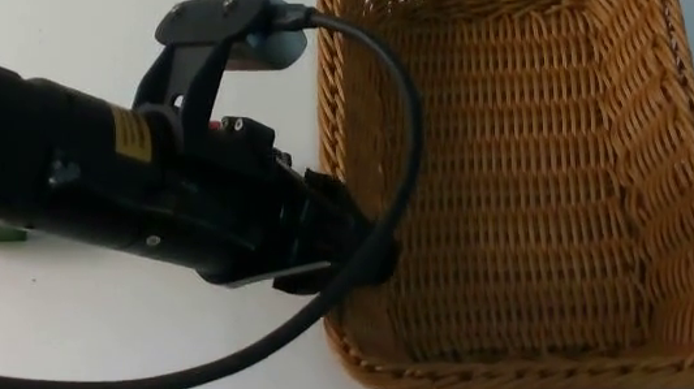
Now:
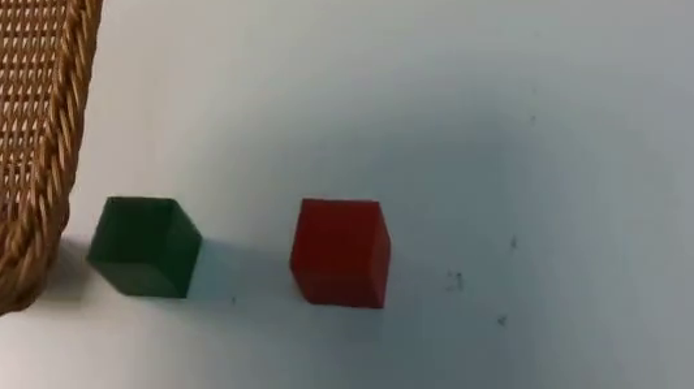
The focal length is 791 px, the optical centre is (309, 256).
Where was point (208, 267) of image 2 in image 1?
hidden
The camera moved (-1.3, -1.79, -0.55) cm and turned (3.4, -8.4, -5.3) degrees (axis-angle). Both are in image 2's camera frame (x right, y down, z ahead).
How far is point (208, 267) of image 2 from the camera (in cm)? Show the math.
In image 1: hidden, so can't triangulate
Estimated depth ≈ 53.6 cm
